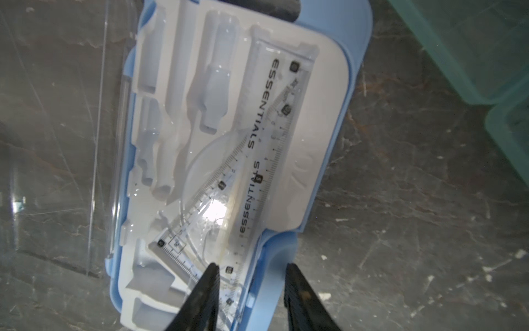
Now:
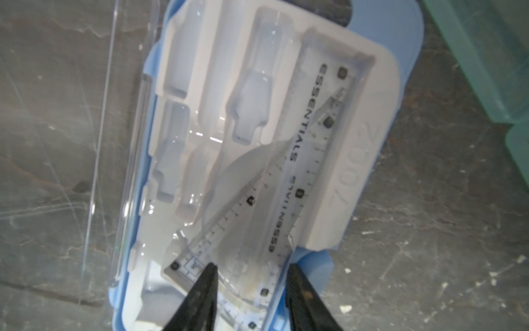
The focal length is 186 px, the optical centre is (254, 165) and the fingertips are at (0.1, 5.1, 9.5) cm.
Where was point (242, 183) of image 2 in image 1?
[213, 169]
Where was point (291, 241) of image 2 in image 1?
[257, 223]
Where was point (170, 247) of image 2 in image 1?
[153, 224]
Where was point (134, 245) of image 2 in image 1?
[124, 222]
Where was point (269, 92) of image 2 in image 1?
[227, 85]
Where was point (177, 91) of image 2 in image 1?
[150, 88]
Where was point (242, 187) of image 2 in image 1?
[213, 172]
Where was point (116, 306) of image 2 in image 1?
[112, 275]
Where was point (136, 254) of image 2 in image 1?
[126, 231]
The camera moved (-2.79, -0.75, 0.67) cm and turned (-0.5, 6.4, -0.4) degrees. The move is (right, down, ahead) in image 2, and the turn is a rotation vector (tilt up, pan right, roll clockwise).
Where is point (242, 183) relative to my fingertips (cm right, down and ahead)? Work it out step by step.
Same point in image 1: (213, 169)
Lens distortion: small
With the camera's turn undone = (213, 169) rotated by (0.5, -6.4, 0.4) degrees = (191, 167)
Parallax in x = 191 − 242 = -51 px
Pixels from centre = 191 − 254 = -63 px
Depth = (focal length × move right − pixels from centre × move ahead) / parallax = (186 × (-2.79) − (-63) × 0.67) / (-51) = (-518.94 − (-42.21)) / (-51) = -476.73 / (-51) = 9.3 cm
Right of the camera = (x − centre x) × depth / focal length = (242 − 254) × 9.3 / 186 = -0.6 cm
Down from the camera = (y − centre y) × depth / focal length = (183 − 165) × 9.3 / 186 = 0.9 cm
Offset = (right, down, depth) − fingertips = (-0.6, 0.9, 9.3) − (0.1, 5.1, 9.5) = (-0.7, -4.2, -0.2) cm
Would the fingertips close on that exact spot? no
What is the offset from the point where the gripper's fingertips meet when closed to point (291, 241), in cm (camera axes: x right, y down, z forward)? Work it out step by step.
Same point in image 1: (257, 223)
Lens distortion: small
With the camera's turn undone = (257, 223) rotated by (0.5, -6.4, 0.4) degrees = (236, 221)
Parallax in x = 236 − 291 = -55 px
Pixels from centre = 236 − 254 = -18 px
Depth = (focal length × move right − pixels from centre × move ahead) / parallax = (186 × (-2.79) − (-18) × 0.67) / (-55) = (-518.94 − (-12.06)) / (-55) = -506.88 / (-55) = 9.2 cm
Right of the camera ≈ 1.8 cm
Down from the camera ≈ 3.5 cm
Offset = (right, down, depth) − fingertips = (1.8, 3.5, 9.2) − (0.1, 5.1, 9.5) = (1.7, -1.6, -0.3) cm
Would the fingertips close on that exact spot? maybe
